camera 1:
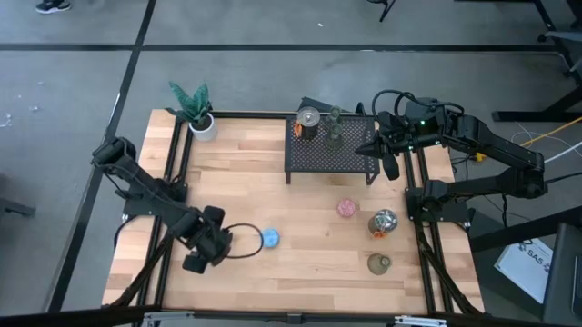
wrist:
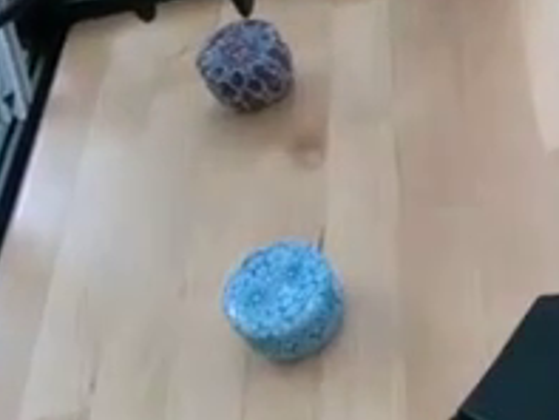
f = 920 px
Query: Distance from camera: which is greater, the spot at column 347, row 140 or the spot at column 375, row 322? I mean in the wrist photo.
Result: spot at column 347, row 140
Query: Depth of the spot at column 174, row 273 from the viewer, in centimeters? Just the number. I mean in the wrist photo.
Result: 61.0
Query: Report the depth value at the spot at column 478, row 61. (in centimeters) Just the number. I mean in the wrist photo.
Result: 62.2
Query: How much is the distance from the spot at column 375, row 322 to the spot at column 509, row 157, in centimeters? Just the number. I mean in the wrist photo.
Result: 13.4
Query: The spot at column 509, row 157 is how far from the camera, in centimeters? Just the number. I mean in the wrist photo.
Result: 56.1
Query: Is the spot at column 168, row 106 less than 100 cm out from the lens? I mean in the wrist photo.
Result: Yes.
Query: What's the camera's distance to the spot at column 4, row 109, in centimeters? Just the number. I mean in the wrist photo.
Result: 77.3
